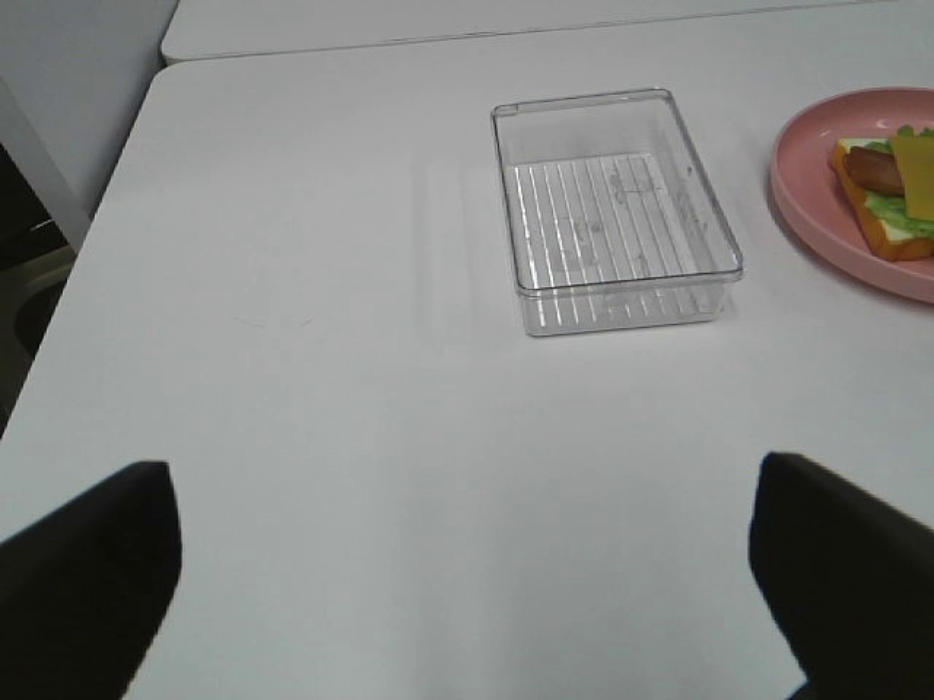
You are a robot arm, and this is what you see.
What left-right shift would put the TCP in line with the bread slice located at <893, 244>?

27.2 centimeters right.

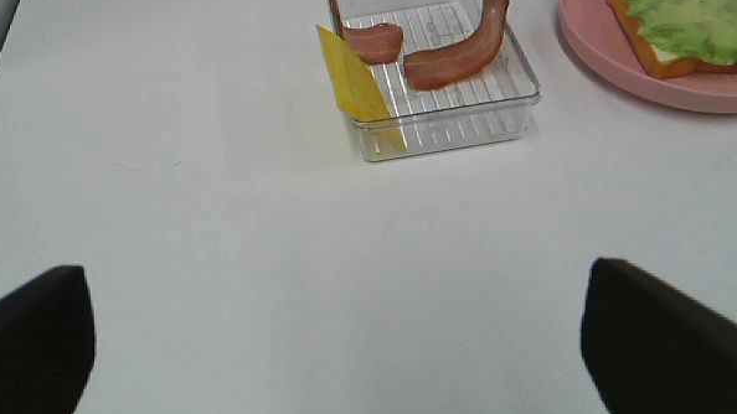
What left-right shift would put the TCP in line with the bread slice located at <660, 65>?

24.7 centimeters right.

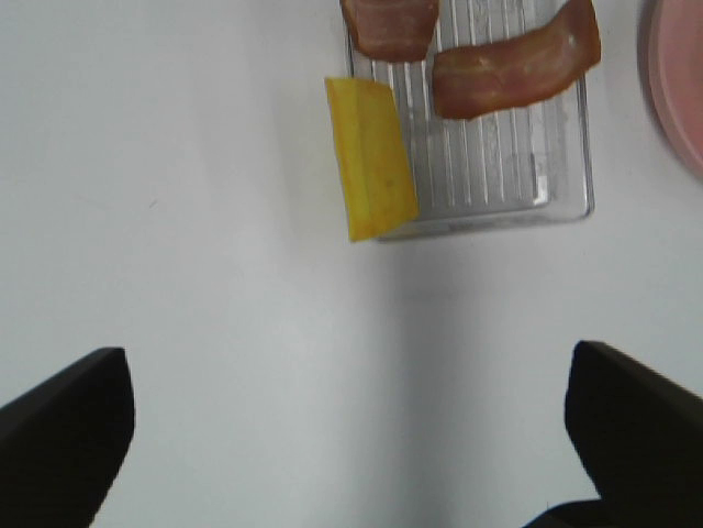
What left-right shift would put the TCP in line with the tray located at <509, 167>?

10.9 centimeters right.

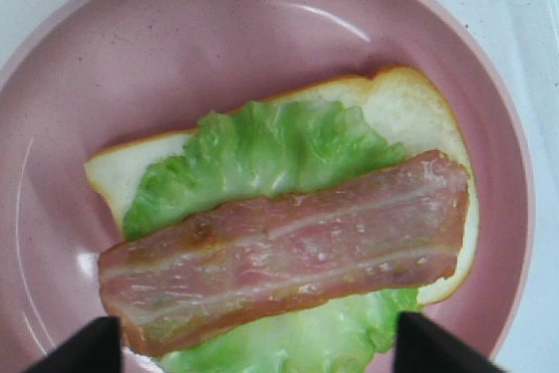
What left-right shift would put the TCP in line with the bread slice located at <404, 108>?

5.5 centimeters right.

